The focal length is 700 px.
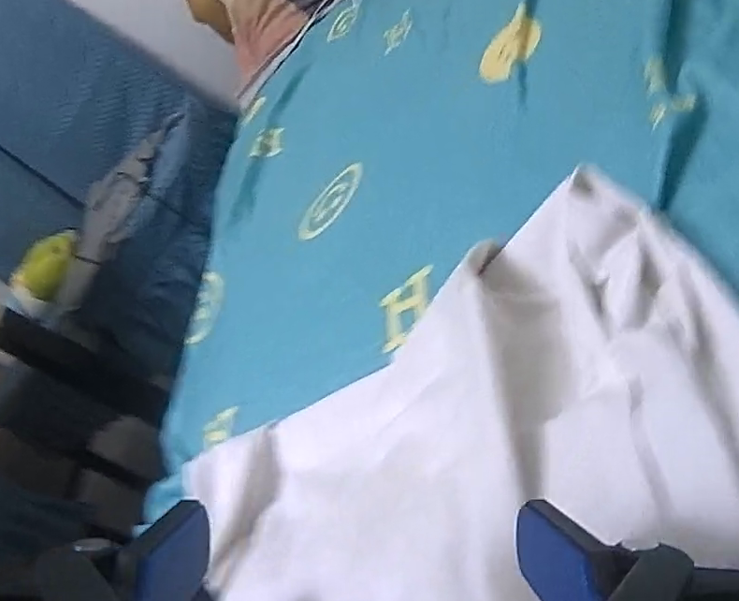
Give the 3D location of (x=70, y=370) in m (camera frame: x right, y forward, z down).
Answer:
(-0.444, 0.964, 0.099)

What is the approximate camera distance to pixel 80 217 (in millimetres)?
1475

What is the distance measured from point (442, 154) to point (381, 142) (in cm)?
10.3

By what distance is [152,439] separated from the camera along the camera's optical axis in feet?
5.454

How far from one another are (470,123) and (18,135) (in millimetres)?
1246

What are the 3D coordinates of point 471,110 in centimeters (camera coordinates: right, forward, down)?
(7.5, 49.5, -13.9)

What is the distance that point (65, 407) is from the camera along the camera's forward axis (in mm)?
1337

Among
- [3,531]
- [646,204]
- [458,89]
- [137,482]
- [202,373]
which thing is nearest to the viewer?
[646,204]

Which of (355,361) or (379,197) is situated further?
(379,197)

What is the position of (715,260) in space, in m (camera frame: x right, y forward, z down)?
(0.151, 0.279, -0.019)

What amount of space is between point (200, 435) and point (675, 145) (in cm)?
43.5

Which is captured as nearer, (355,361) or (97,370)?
(355,361)

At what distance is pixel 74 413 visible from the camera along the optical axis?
1352 mm

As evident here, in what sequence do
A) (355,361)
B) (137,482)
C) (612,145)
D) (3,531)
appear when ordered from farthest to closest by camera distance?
(137,482)
(3,531)
(355,361)
(612,145)

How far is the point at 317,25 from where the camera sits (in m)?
0.922

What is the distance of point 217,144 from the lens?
4.198 ft

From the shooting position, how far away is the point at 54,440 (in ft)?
4.687

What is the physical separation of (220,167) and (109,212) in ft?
0.702

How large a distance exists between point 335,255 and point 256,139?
1.000 feet

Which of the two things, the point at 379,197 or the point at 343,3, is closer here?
the point at 379,197

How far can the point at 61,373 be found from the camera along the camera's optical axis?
95.9cm

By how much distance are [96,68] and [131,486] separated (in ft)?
3.226

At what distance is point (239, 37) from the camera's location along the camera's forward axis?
3.513ft
